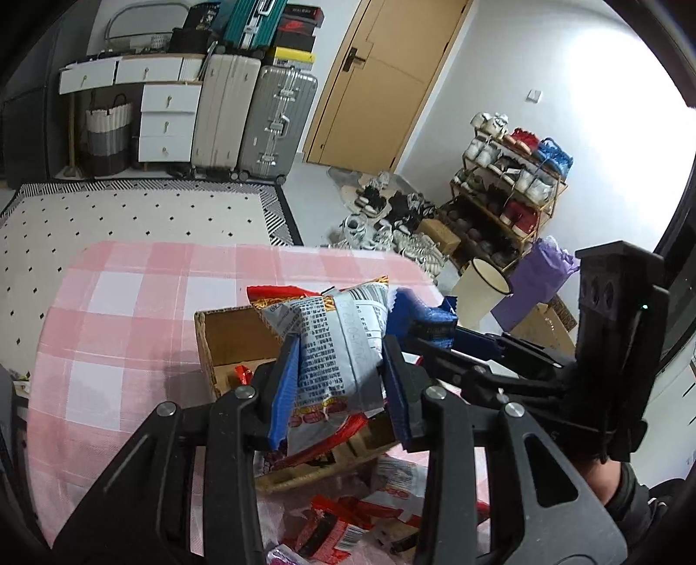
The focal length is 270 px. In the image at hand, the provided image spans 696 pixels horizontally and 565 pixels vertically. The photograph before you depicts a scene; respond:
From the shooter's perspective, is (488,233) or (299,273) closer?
(299,273)

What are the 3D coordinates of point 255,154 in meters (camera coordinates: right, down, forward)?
(-0.613, -0.871, 1.689)

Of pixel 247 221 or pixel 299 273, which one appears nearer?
pixel 299 273

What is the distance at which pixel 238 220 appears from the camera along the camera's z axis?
161.2 cm

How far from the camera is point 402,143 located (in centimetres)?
308.1

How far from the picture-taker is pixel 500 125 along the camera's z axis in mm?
1761

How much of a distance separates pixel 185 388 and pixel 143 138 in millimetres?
1826

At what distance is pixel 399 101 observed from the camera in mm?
2610

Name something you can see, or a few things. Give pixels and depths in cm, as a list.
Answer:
- pink-checked desk (122, 313): 30.0 cm
- silver snack bag (335, 348): 11.0 cm
- box (226, 338): 27.1 cm

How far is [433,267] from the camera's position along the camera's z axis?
6.211 feet

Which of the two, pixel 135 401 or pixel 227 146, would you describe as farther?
pixel 227 146

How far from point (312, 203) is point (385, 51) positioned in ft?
6.266

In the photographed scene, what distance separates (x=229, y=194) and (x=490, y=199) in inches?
83.86

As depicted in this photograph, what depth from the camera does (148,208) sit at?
140.0cm

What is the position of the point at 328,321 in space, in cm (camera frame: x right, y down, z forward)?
(-0.6, 2.0, 11.8)

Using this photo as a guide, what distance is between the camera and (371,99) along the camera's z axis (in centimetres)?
248.1

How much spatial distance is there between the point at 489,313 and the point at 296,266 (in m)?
1.864

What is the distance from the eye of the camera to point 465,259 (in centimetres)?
214.6
